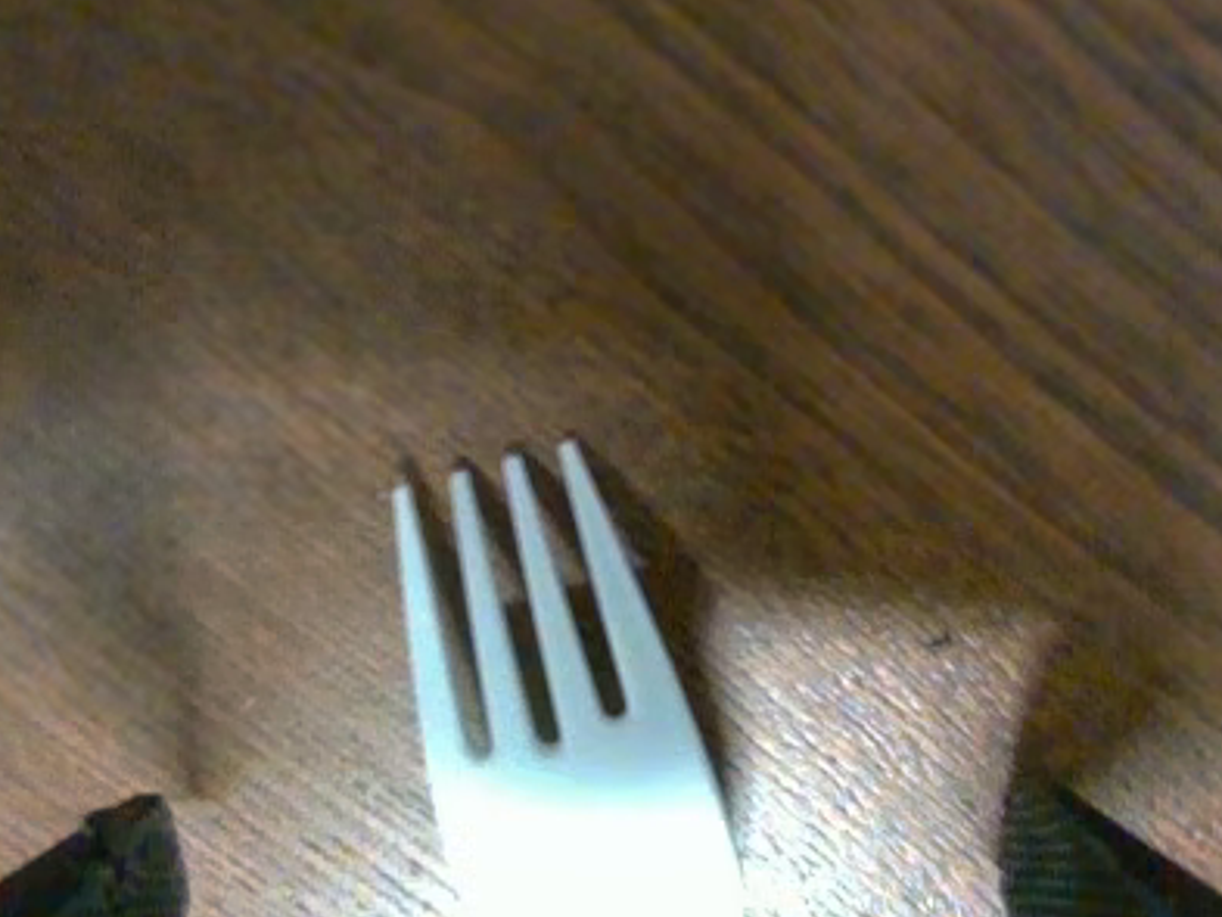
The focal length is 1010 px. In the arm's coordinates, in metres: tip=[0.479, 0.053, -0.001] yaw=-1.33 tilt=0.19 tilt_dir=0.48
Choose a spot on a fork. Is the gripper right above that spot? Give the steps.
Fork: pixel (579, 800)
Where the gripper would land: (564, 851)
Error right in the picture ~ 0.001 m
Error up in the picture ~ 0.008 m
Picture right, in the arm's axes = (cos(yaw), sin(yaw)) = (cos(-1.33), sin(-1.33)) = (0.238, -0.971)
Picture up, in the arm's axes = (-sin(yaw), cos(yaw)) = (0.971, 0.238)
Move = error right * picture right + error up * picture up = 0.001 * (0.238, -0.971) + 0.008 * (0.971, 0.238) = (0.008, 0.001) m
Goal = tip + move = (0.479, 0.053) + (0.008, 0.001) = (0.487, 0.054) m
Length of the move = sqrt(0.008**2 + 0.001**2) = 0.008 m
Lined up (within 0.02 m)? 0.008 < 0.02, so yes
